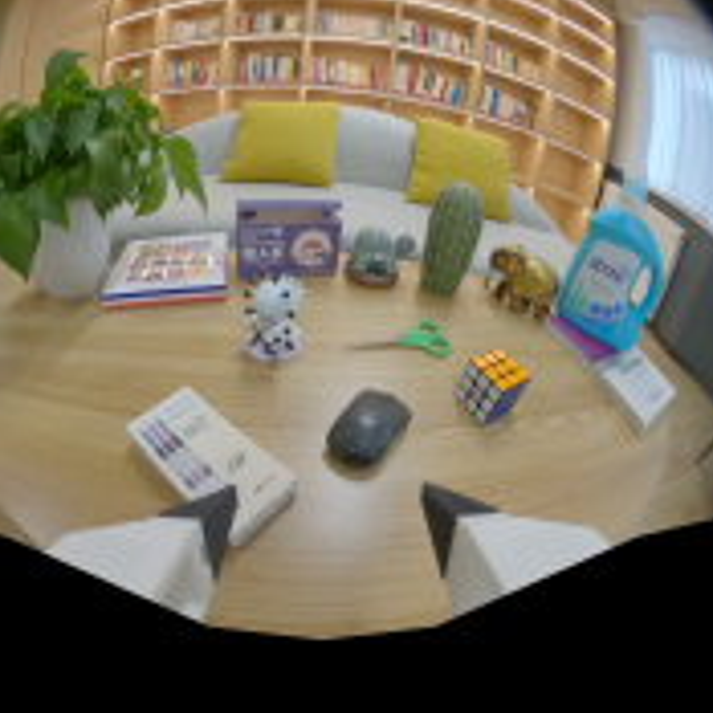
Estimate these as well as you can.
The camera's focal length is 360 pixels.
Depth reading at the blue detergent bottle at <609, 275>?
(A) 44 centimeters
(B) 67 centimeters
(C) 101 centimeters
(A) 44 centimeters
For the log: distance between the white booklet at <209, 454> and the dark grey computer mouse at <368, 429>?
(A) 13 centimeters
(B) 7 centimeters
(A) 13 centimeters
Where along the depth axis is the potted plant at <59, 177>, counting from the camera?
(A) 52 centimeters
(B) 25 centimeters
(C) 12 centimeters
(B) 25 centimeters
Does the camera see the dark grey computer mouse at <368, 429> at a greater distance than the purple box at <287, 242>?
(A) No
(B) Yes
(A) No
10 centimeters: is the white booklet at <209, 454> farther than that from the camera?
(A) No
(B) Yes
(B) Yes
